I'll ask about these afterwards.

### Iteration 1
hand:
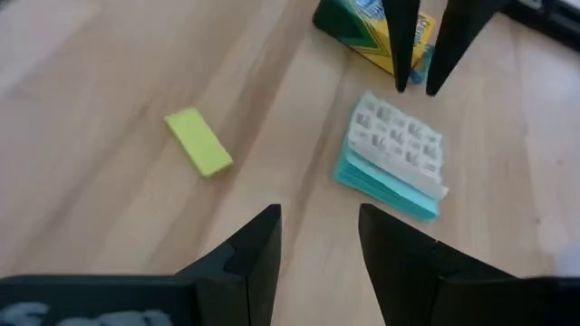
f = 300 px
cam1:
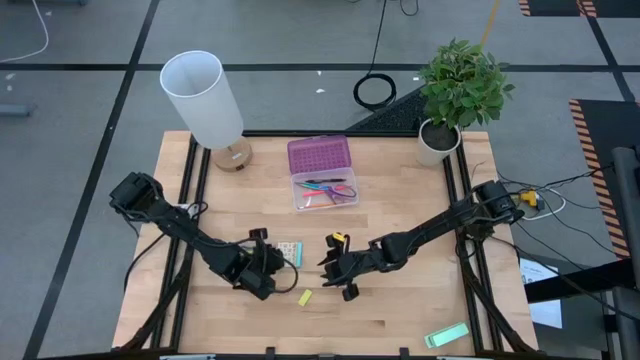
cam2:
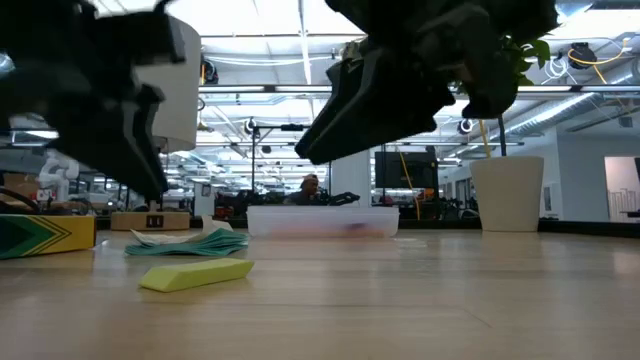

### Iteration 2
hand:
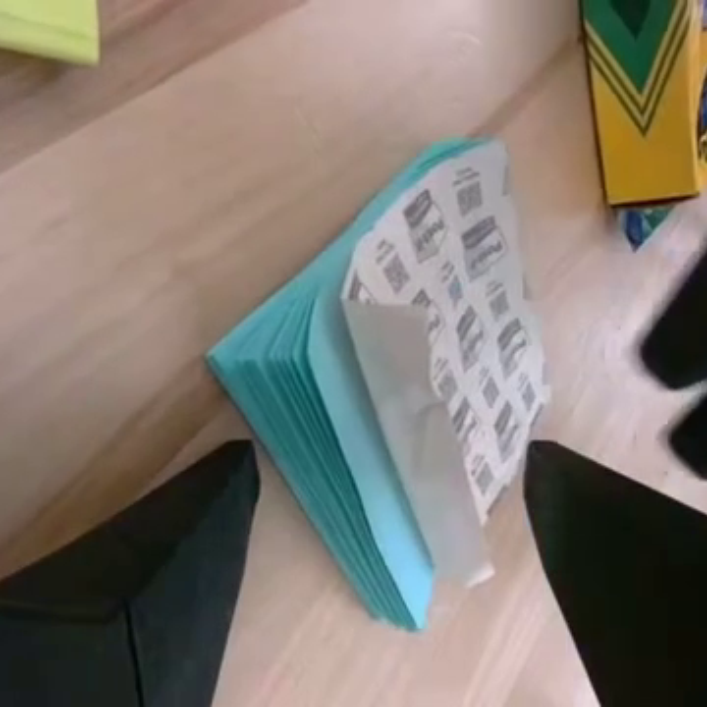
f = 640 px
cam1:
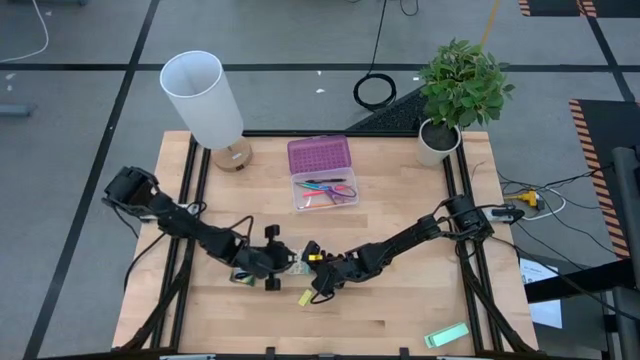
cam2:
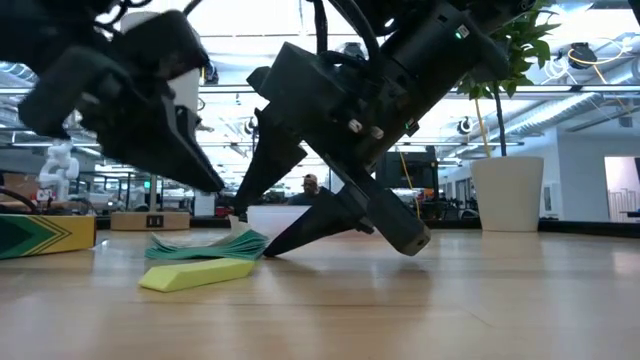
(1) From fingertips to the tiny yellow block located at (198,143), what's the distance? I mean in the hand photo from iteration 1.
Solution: 100 millimeters
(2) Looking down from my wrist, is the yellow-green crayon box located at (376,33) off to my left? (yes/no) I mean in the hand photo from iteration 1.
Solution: no
